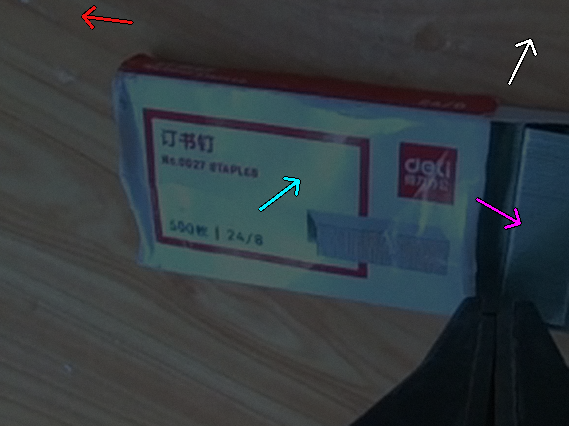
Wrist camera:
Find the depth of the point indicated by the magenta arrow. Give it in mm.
That's 138 mm.
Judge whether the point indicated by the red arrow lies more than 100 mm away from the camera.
yes
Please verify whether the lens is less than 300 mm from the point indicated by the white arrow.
yes
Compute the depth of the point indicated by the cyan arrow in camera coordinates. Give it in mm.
Around 151 mm.
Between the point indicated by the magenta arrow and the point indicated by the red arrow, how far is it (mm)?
Somewhere around 91 mm.
